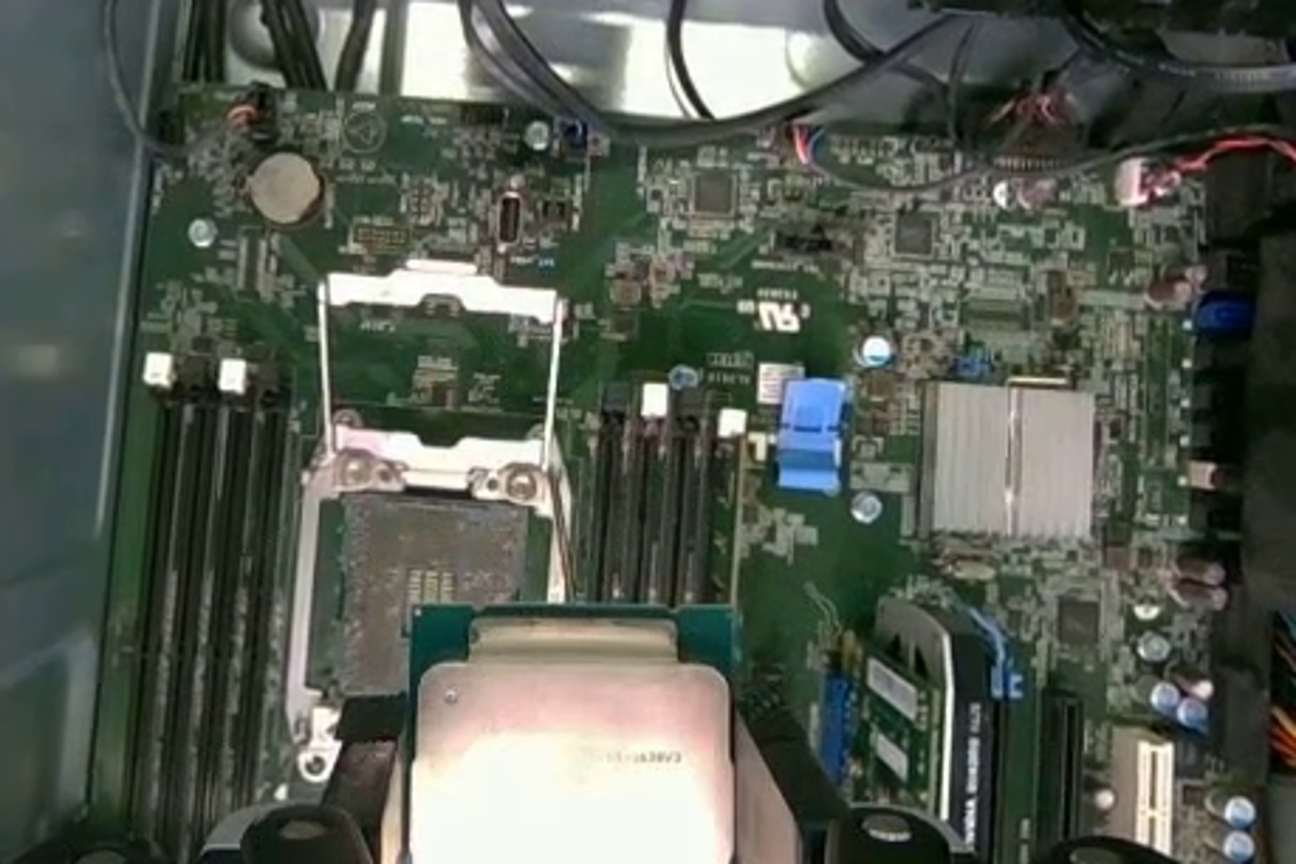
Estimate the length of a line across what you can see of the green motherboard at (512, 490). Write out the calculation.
True span ≈ 29.9 cm
Opposite edges: (122, 466), (1181, 532)
Apparent span = sqrt((1181 - 122)^2 + (532 - 466)^2) = 1061 px
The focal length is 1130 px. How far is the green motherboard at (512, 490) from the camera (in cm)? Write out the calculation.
Depth = focal length * true span / apparent span = 1130 * 29.9 / 1061 = 31.8 cm
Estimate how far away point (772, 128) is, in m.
0.324
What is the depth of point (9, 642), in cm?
26.0
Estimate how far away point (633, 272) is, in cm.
32.1
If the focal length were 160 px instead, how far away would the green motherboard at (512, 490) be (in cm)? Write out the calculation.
Depth = focal length * true span / apparent span = 160 * 29.9 / 1061 = 4.5 cm
